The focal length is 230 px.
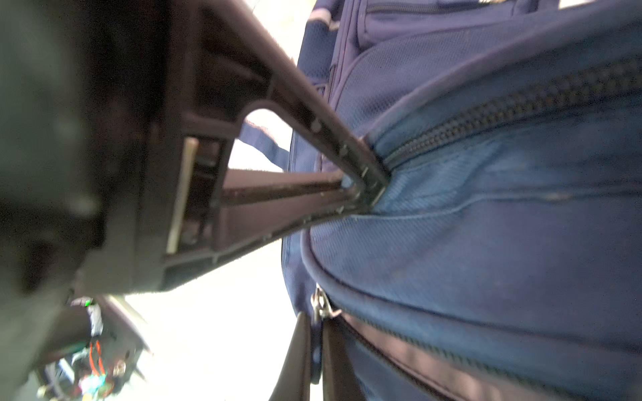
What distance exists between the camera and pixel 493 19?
120 millimetres

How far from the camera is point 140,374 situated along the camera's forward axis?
29.4 centimetres

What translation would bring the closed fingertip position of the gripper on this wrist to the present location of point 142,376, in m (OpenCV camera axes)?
(-0.227, 0.170, 0.199)

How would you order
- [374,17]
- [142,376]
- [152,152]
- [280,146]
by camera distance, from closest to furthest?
[152,152] < [374,17] < [280,146] < [142,376]

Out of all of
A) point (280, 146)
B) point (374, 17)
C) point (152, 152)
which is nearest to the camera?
point (152, 152)

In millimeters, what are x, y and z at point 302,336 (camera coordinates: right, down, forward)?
(-5, 45, 76)

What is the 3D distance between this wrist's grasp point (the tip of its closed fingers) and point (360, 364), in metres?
0.04

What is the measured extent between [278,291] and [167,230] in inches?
8.75

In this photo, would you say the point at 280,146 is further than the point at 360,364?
Yes

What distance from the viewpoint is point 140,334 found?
301mm

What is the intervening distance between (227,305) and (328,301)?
20.5cm

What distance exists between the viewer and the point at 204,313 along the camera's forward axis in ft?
0.91

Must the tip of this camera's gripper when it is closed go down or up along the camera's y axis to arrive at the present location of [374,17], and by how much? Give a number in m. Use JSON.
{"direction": "up", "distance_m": 0.165}

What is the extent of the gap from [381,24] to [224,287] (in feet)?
0.95

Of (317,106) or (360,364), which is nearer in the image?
(317,106)

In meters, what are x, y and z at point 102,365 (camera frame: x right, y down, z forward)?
(-0.295, 0.219, 0.309)

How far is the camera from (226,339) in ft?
0.87

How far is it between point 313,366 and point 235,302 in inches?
8.50

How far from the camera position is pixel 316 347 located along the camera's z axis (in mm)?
85

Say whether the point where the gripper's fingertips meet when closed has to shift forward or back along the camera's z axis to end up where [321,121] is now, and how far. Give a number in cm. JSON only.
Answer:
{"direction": "back", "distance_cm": 3.0}

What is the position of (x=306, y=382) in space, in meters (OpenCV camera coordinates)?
(-0.003, 0.048, 0.062)

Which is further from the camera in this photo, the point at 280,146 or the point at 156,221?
the point at 280,146

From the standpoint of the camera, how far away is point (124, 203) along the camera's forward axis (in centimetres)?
4.7

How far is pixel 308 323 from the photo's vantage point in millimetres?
84

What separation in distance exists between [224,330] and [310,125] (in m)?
0.28

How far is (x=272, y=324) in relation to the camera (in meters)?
0.25
